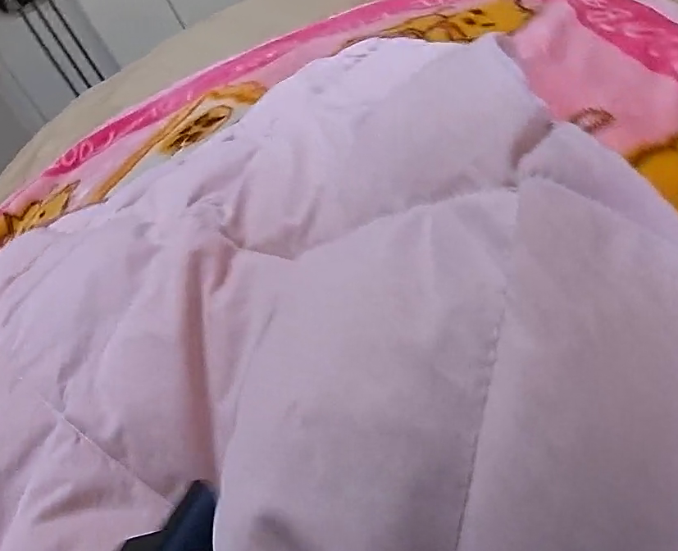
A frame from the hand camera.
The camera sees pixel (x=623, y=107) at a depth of 11 inches.
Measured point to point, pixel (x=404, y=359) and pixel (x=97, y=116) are 47 inches apart.
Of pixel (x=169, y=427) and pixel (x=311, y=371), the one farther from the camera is pixel (x=169, y=427).
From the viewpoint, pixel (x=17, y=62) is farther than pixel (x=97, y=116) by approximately 64 inches.
